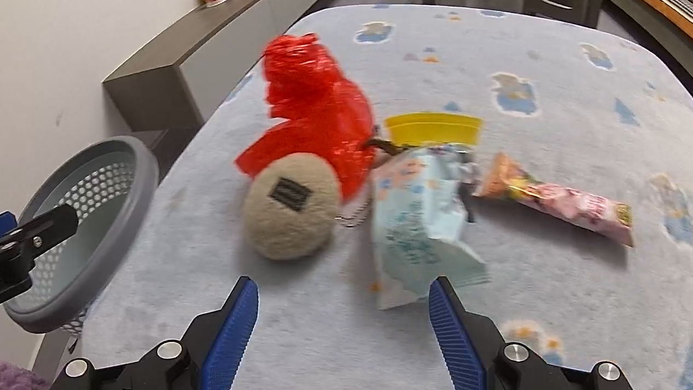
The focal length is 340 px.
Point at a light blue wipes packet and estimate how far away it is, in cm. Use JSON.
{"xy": [418, 215], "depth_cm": 17.6}
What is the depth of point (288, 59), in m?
0.221
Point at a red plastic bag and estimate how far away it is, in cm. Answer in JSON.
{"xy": [327, 111], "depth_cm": 24.1}
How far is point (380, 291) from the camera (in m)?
0.203
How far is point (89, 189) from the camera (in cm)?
39.1
